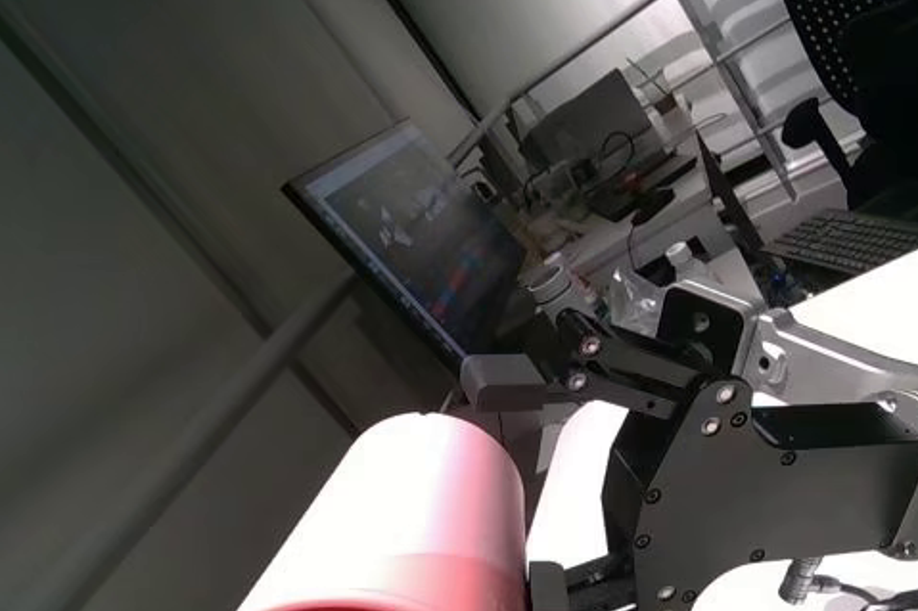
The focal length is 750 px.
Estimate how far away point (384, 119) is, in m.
2.354
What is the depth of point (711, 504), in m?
0.226
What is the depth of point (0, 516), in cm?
85.8
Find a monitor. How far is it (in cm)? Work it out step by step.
Position in the image: (391, 202)
Opposite edges: (345, 154), (499, 322)
Size in the image = sqrt((499 - 345)^2 + (322 - 154)^2) = 228 px
Physical size: about 37.4 cm
Distance from the camera = focal length * physical size / size in the image = 750 * 37.4 / 228 = 123.0 cm
